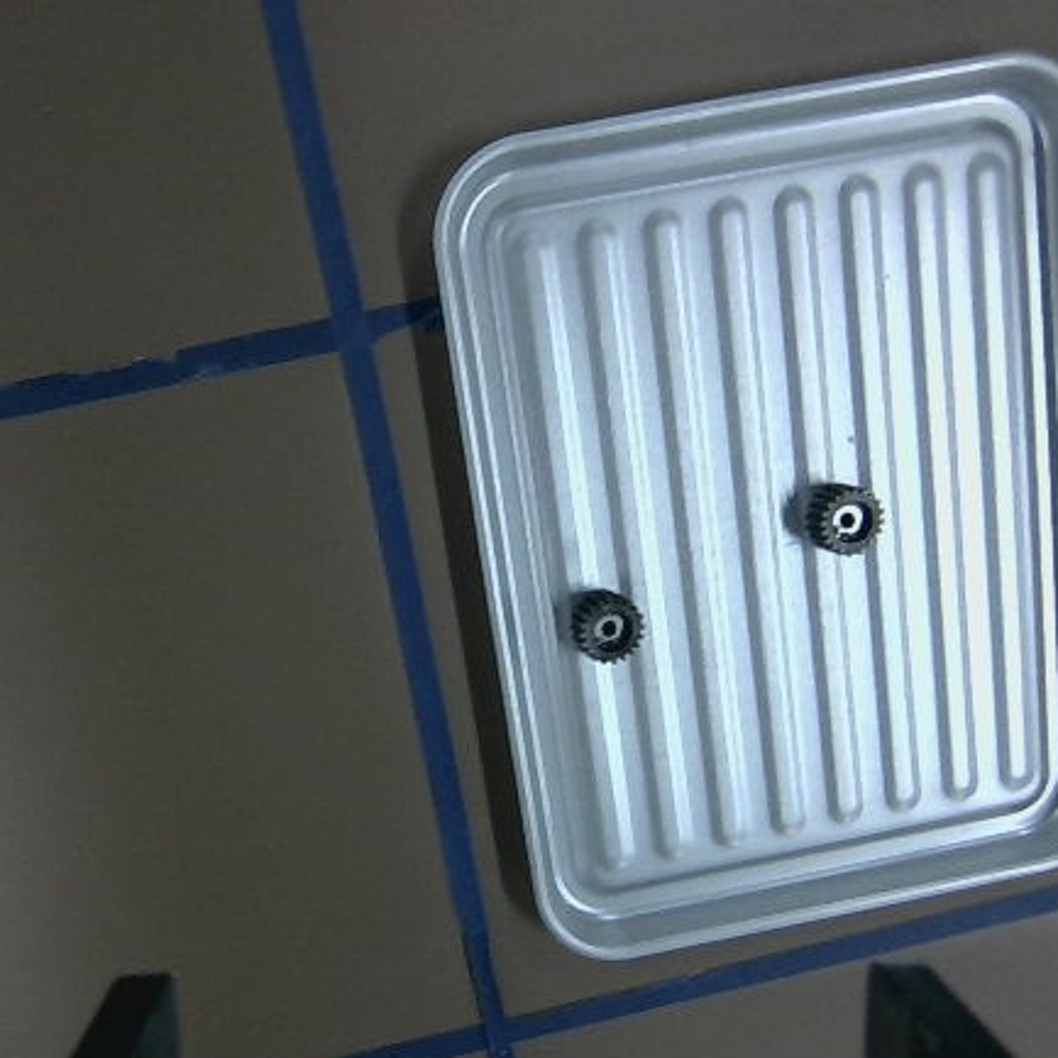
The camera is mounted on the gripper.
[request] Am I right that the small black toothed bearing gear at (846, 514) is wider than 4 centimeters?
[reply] No.
